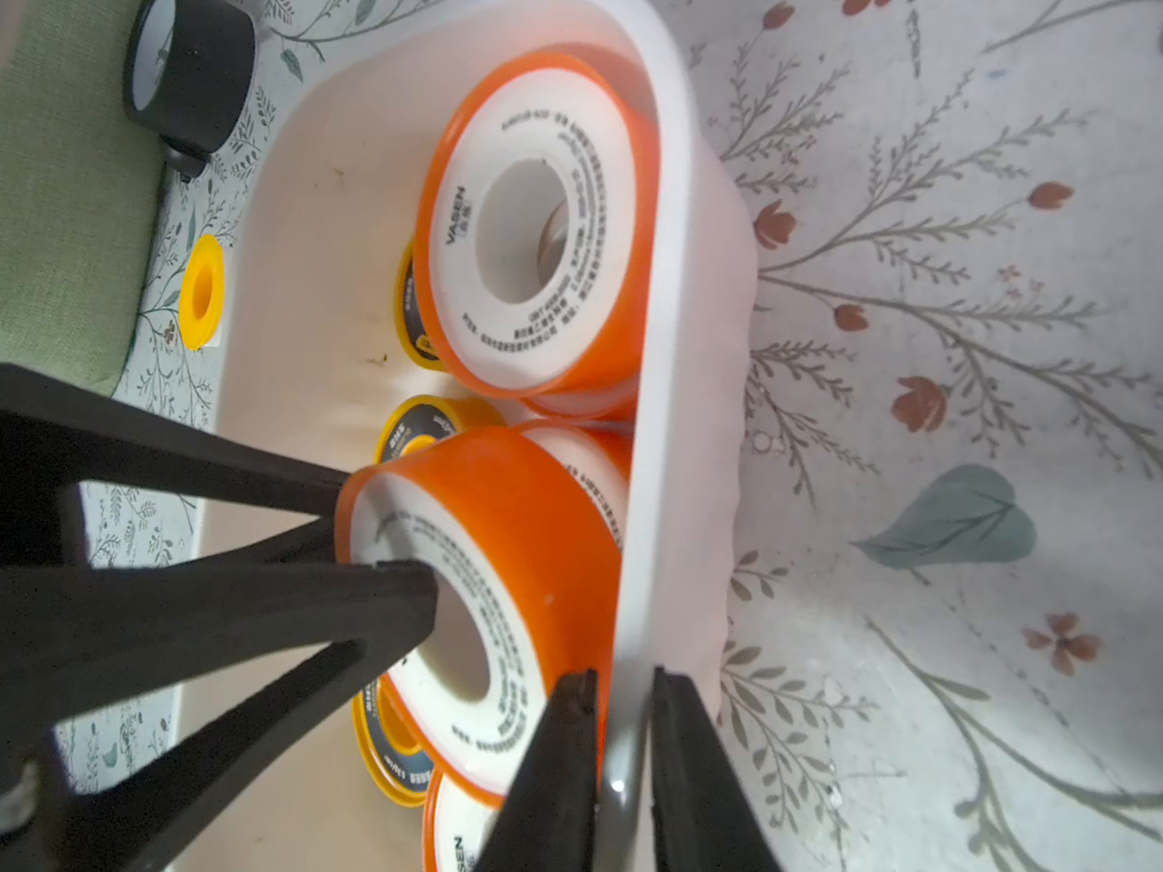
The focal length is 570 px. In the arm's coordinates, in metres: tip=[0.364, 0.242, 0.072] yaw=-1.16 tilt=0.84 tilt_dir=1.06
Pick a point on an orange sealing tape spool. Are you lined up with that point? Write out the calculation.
Orange sealing tape spool: pixel (575, 223)
Spot straight below the gripper: (625, 710)
Gap right in the image ≈ -0.016 m
Gap up in the image ≈ 0.086 m
Image right, in the arm's axes = (cos(yaw), sin(yaw)) = (cos(-1.16), sin(-1.16)) = (0.399, -0.917)
Image up, in the arm's axes = (-sin(yaw), cos(yaw)) = (0.917, 0.399)
Move = gap right × image right + gap up × image up = -0.016 × (0.399, -0.917) + 0.086 × (0.917, 0.399) = (0.072, 0.049) m
New position = tip + move = (0.364, 0.242) + (0.072, 0.049) = (0.436, 0.291) m
Distance to move = √(0.072² + 0.049²) = 0.087 m
Lined up (within 0.02 m)? 0.087 ≥ 0.02, so no
